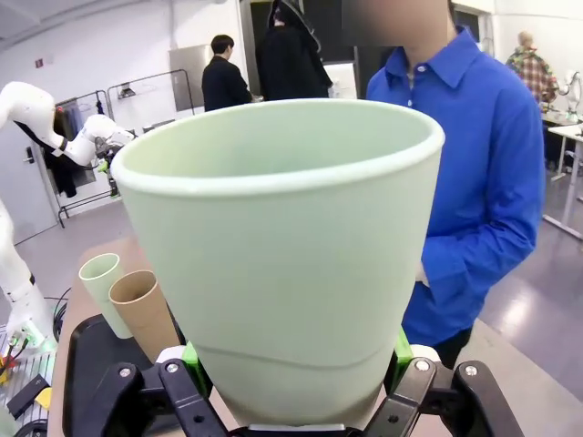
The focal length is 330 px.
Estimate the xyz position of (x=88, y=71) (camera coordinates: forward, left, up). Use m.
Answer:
(3.018, 2.420, 1.822)

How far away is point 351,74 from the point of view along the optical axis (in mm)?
2967

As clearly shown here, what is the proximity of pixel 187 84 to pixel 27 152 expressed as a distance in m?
2.18

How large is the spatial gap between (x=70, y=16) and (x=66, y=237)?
258.1 cm

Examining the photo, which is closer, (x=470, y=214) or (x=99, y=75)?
(x=470, y=214)

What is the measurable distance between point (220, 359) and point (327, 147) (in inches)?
3.19

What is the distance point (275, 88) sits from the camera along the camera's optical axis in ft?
7.01

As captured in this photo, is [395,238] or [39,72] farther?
[39,72]

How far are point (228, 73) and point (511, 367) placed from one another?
282.9 cm

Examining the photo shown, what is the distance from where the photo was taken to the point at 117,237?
2.94m

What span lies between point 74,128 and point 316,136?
13.608 ft

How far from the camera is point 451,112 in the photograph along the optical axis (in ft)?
1.63

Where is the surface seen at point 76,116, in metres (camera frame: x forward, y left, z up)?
(3.112, 2.559, 1.302)

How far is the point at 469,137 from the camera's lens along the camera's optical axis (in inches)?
19.05

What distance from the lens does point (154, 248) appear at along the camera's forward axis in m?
0.07

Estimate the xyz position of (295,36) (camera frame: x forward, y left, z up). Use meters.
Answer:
(1.957, 0.004, 1.273)

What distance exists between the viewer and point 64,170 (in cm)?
318.2

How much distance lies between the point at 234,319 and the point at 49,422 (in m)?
0.61

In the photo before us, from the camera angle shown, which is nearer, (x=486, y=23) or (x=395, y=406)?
(x=395, y=406)

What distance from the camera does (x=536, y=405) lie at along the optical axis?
104.6 cm

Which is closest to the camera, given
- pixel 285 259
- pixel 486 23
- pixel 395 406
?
pixel 285 259

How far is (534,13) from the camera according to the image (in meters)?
3.66

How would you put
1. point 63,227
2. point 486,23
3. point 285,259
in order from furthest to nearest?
point 486,23
point 63,227
point 285,259
